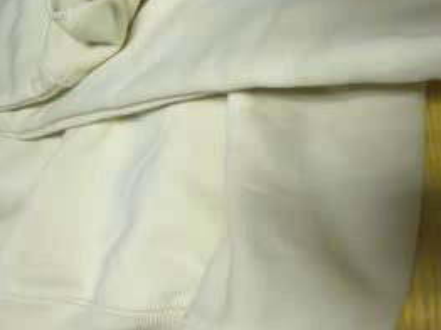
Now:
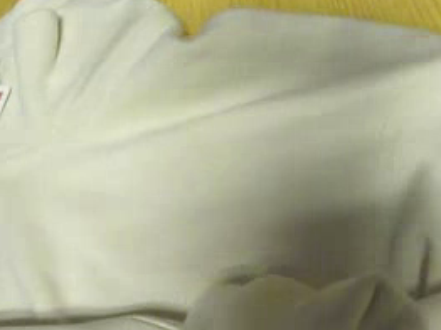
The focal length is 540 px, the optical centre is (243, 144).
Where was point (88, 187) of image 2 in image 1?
out of view
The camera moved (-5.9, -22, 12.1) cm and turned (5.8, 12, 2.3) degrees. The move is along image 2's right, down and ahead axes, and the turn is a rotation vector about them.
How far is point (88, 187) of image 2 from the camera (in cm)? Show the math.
In image 1: out of view, so can't triangulate
Depth ≈ 21.3 cm
